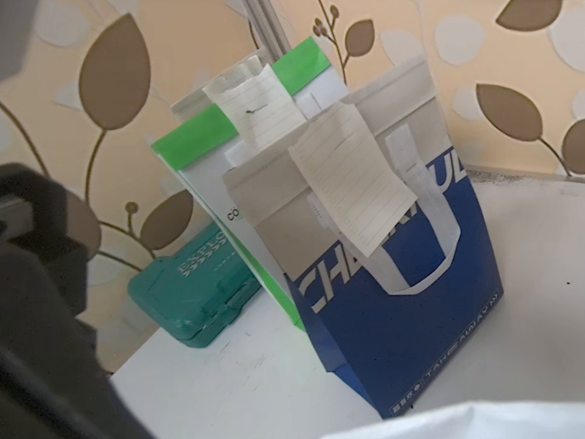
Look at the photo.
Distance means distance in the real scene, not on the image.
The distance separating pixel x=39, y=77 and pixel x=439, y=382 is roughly 61.0 centimeters.
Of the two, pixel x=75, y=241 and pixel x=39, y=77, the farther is pixel x=39, y=77.
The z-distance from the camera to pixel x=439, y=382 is 39.6 centimeters.
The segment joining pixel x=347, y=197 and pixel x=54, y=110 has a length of 48.2 centimeters.
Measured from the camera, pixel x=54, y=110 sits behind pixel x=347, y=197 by 32.9 centimeters.
